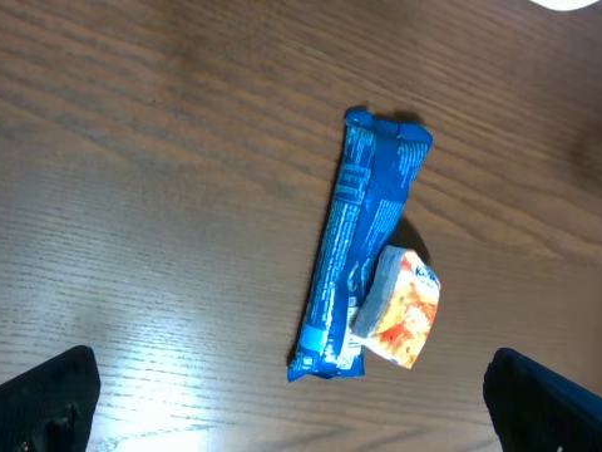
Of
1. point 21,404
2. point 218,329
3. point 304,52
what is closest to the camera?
point 21,404

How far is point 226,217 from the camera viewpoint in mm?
274

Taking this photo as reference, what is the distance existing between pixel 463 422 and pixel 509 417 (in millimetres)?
349

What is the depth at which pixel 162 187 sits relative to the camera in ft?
0.84

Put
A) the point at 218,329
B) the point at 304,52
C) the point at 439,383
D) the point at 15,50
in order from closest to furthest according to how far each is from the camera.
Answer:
the point at 15,50, the point at 304,52, the point at 218,329, the point at 439,383

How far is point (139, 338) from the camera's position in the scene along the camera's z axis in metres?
0.28

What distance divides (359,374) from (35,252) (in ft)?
0.76

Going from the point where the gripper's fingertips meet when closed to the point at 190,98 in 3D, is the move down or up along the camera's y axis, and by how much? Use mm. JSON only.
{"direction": "up", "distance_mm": 113}

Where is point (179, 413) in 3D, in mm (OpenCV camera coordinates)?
(-90, 139, 297)

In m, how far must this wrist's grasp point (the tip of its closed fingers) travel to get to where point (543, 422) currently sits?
0.05

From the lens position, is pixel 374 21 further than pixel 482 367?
No

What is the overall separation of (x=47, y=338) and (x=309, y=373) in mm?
178

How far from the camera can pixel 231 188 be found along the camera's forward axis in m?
0.27

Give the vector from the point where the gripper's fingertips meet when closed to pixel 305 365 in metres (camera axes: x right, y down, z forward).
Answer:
(0.007, 0.066, 0.195)

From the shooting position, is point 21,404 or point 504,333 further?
point 504,333

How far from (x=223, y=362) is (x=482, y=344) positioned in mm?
231

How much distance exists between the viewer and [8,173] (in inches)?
9.05

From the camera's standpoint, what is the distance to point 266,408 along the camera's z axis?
318mm

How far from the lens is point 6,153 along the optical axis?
0.746 ft

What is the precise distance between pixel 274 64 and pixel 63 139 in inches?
5.37

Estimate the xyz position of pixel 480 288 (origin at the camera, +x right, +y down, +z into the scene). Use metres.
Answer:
(0.155, 0.053, 0.354)

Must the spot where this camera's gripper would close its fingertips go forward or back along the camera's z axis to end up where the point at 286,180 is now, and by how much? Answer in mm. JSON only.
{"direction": "forward", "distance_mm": 186}

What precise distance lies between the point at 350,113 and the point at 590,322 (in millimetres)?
327

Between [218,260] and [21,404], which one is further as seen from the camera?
[218,260]

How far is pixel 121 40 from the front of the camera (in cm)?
23.3

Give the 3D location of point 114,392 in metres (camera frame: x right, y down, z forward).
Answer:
(-0.130, 0.116, 0.278)

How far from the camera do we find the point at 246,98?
0.26m
